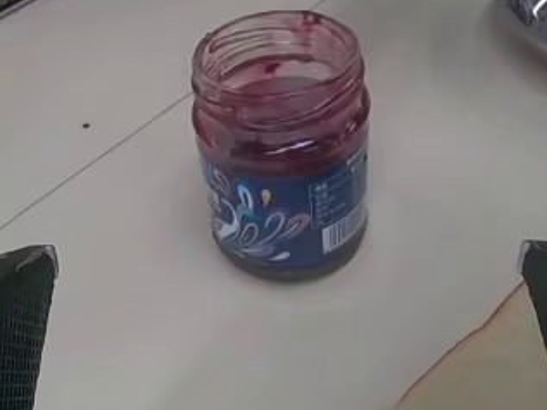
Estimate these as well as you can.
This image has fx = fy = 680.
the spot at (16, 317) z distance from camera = 0.08 m
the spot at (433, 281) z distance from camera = 0.25 m
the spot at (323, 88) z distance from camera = 0.20 m
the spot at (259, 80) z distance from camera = 0.22 m
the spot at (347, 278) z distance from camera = 0.25 m
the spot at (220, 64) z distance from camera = 0.23 m
